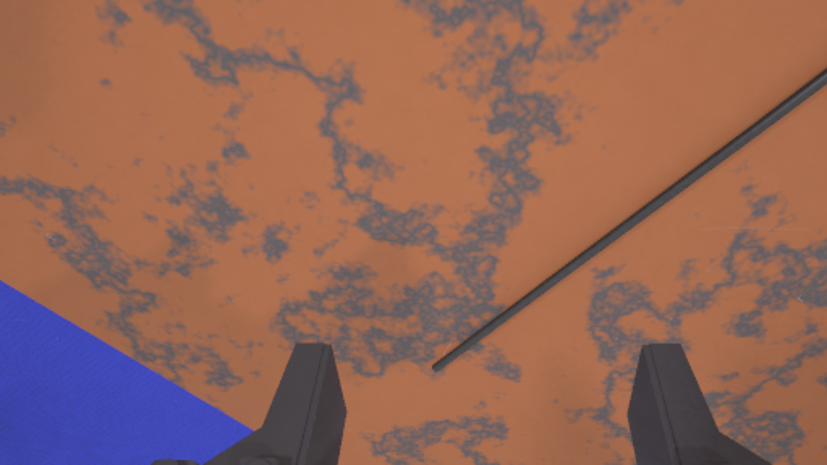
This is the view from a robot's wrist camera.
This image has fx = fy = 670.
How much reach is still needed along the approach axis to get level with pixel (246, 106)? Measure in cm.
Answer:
Estimated 11.4 cm.
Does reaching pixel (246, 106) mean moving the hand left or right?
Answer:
That's left.
